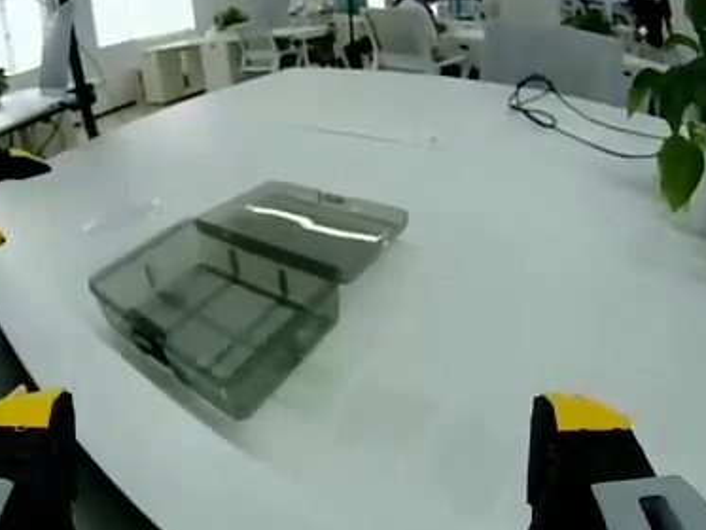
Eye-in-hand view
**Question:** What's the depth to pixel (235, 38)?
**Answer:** 3.197 meters

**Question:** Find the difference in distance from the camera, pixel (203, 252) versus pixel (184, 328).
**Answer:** 0.059 meters

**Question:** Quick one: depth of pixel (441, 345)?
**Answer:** 0.273 meters

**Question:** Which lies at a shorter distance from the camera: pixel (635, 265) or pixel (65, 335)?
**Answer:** pixel (65, 335)

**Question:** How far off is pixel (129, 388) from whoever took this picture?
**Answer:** 0.236 meters

